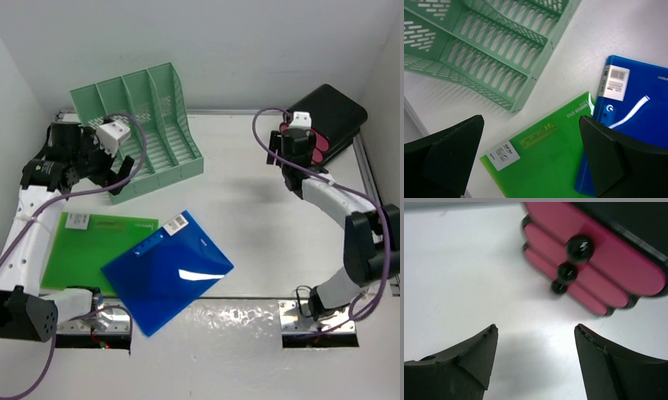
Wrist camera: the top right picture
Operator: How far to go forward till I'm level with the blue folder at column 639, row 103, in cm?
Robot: 12.9
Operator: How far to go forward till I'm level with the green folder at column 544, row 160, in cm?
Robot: 5.0
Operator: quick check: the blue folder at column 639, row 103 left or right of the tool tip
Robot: right
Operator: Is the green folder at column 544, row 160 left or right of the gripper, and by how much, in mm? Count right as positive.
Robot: +23
